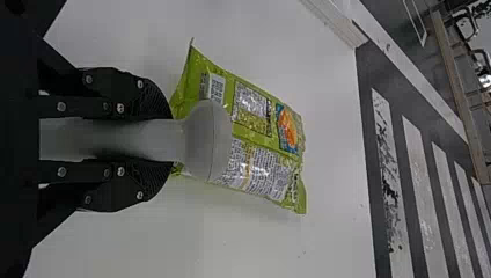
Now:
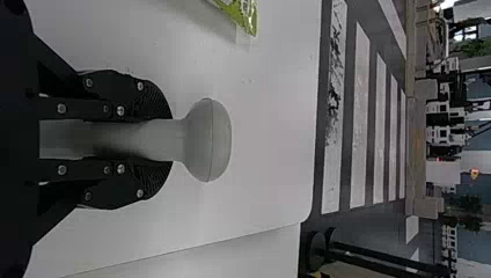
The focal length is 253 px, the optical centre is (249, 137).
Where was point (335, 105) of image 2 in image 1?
[393, 204]
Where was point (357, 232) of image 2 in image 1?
out of view
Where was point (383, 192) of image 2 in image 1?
out of view
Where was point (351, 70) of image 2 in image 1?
[405, 164]
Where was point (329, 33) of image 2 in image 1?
[374, 130]
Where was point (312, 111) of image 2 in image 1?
[368, 264]
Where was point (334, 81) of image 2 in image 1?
[387, 178]
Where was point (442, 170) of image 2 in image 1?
out of view
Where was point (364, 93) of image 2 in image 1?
[425, 186]
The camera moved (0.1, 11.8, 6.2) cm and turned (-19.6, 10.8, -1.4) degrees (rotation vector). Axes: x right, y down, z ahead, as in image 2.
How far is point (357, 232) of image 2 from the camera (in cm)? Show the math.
Same point in image 1: out of view, so can't triangulate
Depth by eye ≈ 297.9 cm
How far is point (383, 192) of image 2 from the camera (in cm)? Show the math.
Same point in image 1: out of view, so can't triangulate
Depth by eye ≈ 395.3 cm
